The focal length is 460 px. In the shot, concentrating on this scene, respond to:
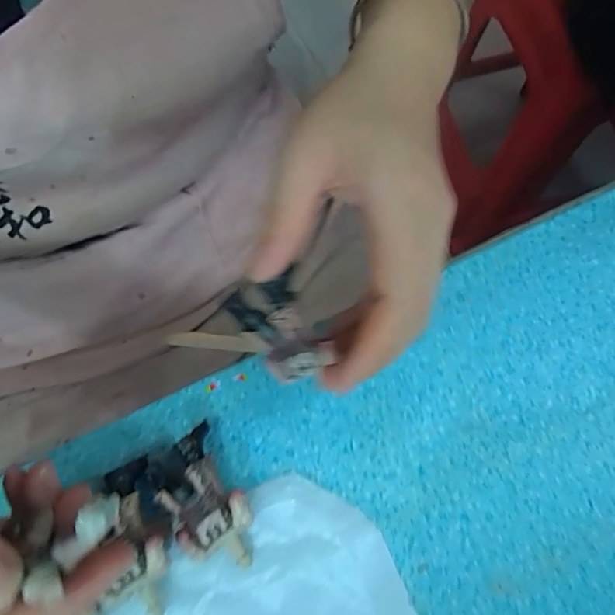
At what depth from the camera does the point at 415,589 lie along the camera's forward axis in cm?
19.8

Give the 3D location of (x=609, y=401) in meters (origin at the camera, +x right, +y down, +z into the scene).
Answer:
(0.146, 0.045, 0.221)

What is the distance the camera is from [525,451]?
0.702ft

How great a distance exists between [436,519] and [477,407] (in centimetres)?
5.6

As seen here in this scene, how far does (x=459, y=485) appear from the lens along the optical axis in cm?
21.0

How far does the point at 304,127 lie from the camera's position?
18.3 cm

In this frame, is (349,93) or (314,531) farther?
(314,531)

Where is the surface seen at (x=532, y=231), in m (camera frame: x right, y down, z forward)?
(0.124, -0.042, 0.253)

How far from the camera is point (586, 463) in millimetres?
213

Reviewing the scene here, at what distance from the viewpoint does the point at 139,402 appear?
1.249 ft

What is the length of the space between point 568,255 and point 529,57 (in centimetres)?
57.8

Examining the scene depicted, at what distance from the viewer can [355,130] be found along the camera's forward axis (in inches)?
7.03

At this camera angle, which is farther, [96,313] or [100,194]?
[96,313]

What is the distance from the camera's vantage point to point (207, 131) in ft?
0.906

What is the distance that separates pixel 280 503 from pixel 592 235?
0.701 ft

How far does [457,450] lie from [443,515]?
29 mm

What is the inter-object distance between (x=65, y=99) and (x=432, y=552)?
24.8cm

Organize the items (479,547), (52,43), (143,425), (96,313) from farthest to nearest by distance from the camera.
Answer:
(96,313)
(143,425)
(479,547)
(52,43)

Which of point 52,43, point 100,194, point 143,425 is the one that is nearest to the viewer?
point 52,43

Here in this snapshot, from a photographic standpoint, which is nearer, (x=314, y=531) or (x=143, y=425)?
(x=314, y=531)

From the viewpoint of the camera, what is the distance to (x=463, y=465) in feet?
0.699

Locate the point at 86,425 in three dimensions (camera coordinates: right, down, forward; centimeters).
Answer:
(-17.7, 9.5, 36.6)
